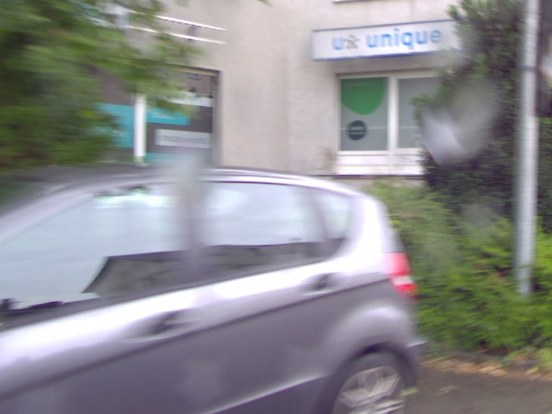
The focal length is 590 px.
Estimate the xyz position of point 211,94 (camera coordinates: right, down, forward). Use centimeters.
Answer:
(-129, -224, 1223)

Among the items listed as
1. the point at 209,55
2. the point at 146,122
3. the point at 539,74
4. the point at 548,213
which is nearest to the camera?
the point at 209,55

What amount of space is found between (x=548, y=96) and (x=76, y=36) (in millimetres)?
4837

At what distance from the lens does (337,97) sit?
40.7 ft

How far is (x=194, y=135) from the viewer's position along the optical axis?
38.8ft

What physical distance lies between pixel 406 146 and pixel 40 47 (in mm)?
8466

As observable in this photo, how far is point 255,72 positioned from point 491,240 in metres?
7.69

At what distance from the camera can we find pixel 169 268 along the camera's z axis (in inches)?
166

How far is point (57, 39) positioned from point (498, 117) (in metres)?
4.57

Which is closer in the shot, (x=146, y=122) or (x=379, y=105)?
(x=146, y=122)

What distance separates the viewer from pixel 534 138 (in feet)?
17.1

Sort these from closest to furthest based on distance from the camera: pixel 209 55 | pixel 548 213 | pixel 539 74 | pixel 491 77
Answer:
pixel 209 55 < pixel 539 74 < pixel 548 213 < pixel 491 77

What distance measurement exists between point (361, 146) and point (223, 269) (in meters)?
8.63

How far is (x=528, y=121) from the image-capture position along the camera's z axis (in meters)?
5.18

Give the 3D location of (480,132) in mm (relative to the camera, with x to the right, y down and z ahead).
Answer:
(2389, -831, 6591)

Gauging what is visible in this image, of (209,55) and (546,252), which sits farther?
(546,252)

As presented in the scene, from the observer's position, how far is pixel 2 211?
226 centimetres

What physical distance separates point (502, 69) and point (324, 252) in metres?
4.47

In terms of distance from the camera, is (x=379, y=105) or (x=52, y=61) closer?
(x=52, y=61)

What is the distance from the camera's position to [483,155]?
668cm

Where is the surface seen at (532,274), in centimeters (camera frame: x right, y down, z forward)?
(238, 60, 521)

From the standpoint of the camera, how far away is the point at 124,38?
15.4ft

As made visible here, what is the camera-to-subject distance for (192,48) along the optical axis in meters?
4.47
